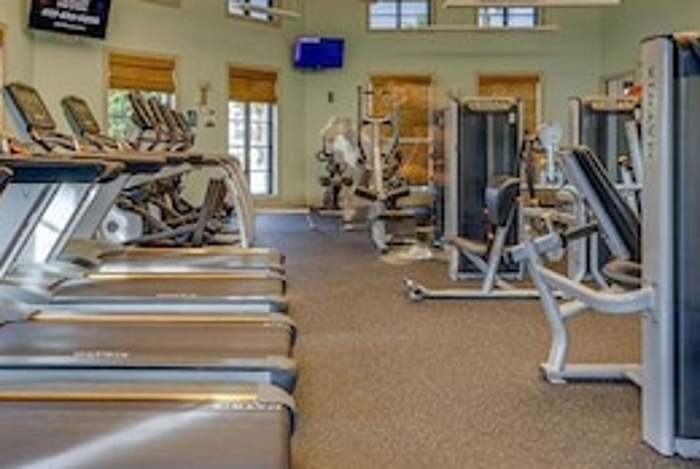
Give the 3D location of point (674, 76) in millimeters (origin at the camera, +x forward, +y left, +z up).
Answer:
(2763, -1123, 570)

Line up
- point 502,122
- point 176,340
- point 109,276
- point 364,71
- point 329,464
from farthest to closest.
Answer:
1. point 364,71
2. point 502,122
3. point 109,276
4. point 176,340
5. point 329,464

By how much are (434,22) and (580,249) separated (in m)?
7.57

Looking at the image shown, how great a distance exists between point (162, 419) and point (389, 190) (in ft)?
19.6

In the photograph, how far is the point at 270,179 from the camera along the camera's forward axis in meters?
12.3

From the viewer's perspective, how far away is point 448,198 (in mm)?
6765

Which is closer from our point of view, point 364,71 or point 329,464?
point 329,464

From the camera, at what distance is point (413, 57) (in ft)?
41.7

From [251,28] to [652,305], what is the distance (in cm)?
945

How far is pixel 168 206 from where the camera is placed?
774 cm

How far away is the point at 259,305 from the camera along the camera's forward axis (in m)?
4.29

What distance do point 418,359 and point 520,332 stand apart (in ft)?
2.96

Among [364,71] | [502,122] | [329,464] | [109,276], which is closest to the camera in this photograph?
[329,464]

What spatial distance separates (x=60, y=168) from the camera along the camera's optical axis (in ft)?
8.89

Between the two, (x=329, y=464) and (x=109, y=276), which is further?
(x=109, y=276)

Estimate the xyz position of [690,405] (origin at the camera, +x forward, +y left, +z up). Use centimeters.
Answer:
(295, -119, -58)

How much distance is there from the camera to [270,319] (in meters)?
3.90

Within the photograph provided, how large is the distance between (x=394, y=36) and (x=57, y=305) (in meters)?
9.55

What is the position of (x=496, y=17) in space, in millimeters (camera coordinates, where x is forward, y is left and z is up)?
(13041, -2466, 3782)

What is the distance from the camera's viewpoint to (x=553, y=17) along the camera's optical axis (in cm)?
1302

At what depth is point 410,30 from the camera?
12.5 meters

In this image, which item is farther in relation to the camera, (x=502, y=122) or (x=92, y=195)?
(x=502, y=122)

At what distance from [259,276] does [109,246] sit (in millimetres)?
1397
